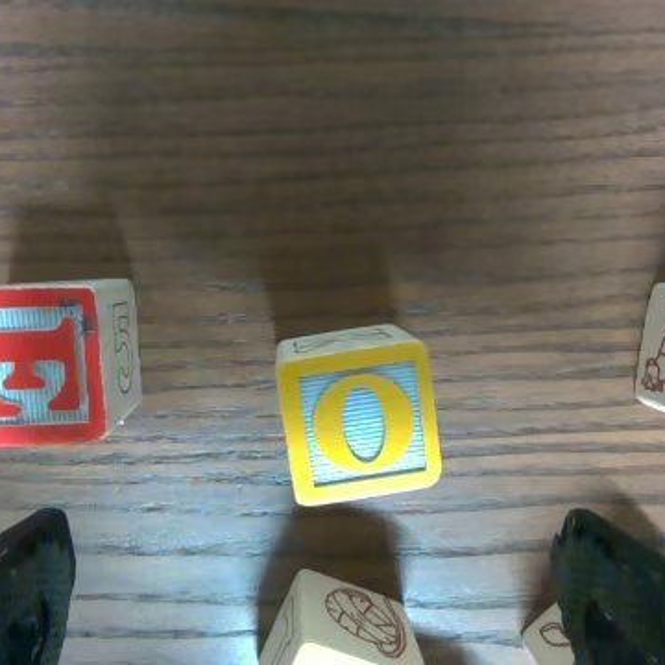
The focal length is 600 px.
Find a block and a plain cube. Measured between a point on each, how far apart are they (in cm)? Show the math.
Block: at (351, 372), depth ≈ 11.4 cm
Plain cube: at (344, 627), depth ≈ 13.1 cm
Gap across the image ≈ 5.7 cm
Depth gap = 13.1 - 11.4 = 1.7 cm
Distance = sqrt(gap across the image^2 + depth gap^2) = sqrt(5.7^2 + 1.7^2) = 5.9 cm
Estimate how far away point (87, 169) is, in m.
0.14
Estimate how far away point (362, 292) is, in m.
0.14
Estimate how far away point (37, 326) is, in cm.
11.0
